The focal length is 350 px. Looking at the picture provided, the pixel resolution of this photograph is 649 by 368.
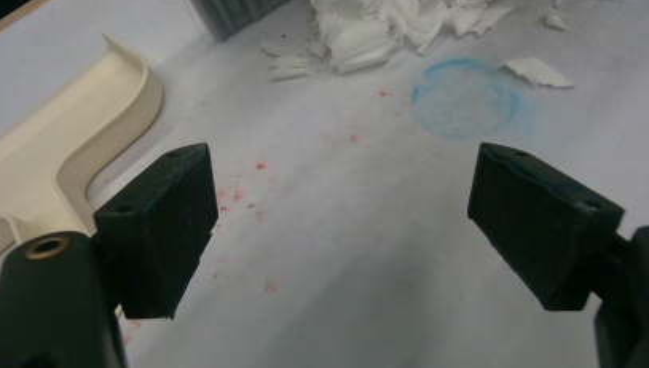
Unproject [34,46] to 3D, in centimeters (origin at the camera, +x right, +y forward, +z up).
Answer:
(-24.1, 28.7, 11.4)

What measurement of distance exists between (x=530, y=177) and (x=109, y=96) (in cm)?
23.9

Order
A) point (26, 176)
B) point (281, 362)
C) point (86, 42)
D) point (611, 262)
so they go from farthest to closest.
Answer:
point (86, 42) → point (26, 176) → point (281, 362) → point (611, 262)

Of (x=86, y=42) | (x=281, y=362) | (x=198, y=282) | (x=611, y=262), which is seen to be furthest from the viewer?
(x=86, y=42)

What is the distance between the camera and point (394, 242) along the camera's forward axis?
130mm

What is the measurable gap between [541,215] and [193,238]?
0.082 metres

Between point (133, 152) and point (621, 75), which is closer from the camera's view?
point (621, 75)

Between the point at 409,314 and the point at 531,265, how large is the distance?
1.92 inches

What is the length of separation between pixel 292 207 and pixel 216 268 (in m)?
0.040

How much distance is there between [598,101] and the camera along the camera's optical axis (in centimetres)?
14.1

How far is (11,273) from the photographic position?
0.060 m

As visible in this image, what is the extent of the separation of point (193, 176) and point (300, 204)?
0.210 feet

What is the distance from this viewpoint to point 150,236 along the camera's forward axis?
2.73 inches

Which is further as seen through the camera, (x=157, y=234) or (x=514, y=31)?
(x=514, y=31)

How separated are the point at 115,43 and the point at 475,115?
224mm

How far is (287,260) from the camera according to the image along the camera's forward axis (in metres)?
0.136

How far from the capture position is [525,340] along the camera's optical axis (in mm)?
104

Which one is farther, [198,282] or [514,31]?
[514,31]

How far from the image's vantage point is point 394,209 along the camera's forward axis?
0.137 meters

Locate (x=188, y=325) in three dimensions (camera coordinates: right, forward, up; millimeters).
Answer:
(-52, 131, -54)

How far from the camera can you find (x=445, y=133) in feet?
0.492

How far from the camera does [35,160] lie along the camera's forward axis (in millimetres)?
205

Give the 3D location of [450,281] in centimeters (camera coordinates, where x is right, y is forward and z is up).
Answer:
(4.3, 11.8, -3.3)
